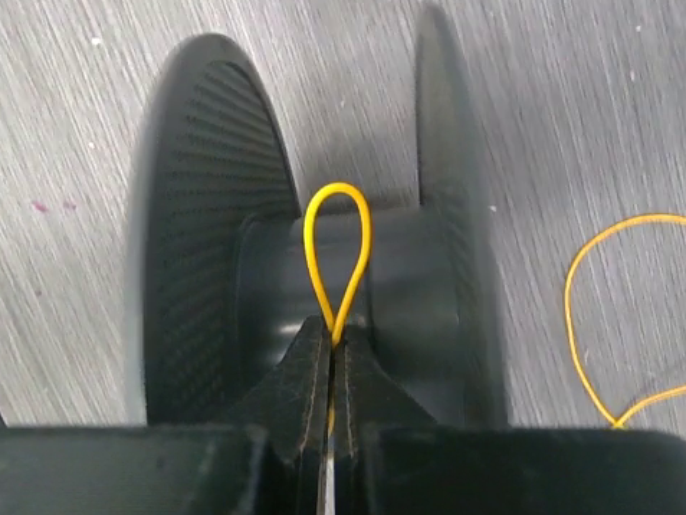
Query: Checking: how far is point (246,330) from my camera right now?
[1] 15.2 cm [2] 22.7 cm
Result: 1
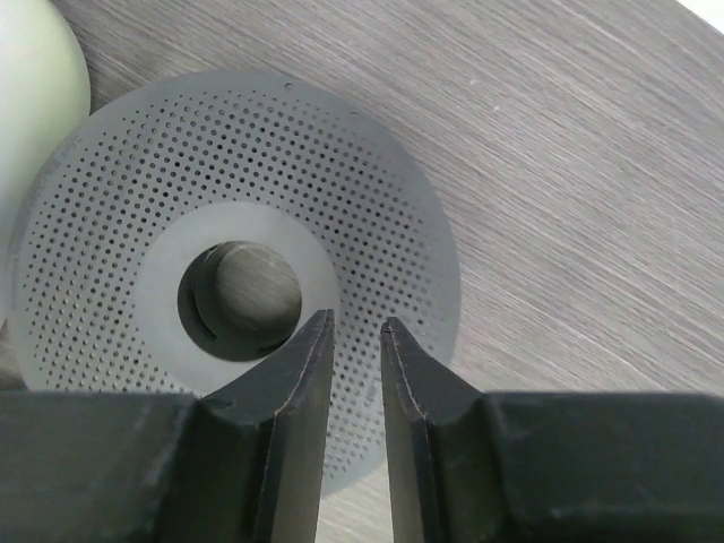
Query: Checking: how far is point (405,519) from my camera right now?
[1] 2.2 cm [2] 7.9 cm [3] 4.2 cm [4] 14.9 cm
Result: 2
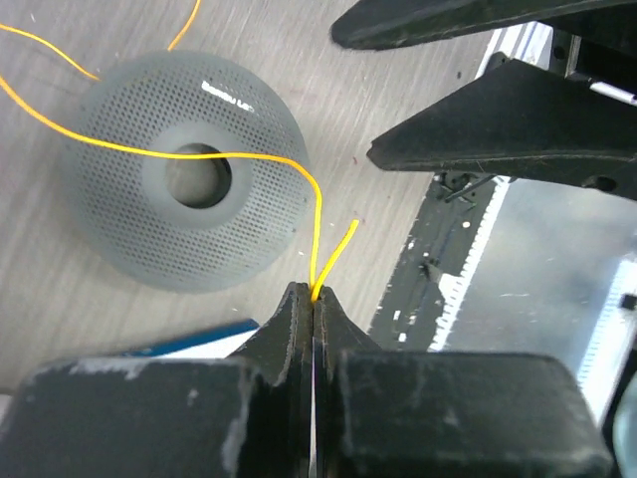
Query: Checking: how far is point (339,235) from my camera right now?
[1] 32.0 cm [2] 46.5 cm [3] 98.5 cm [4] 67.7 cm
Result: 2
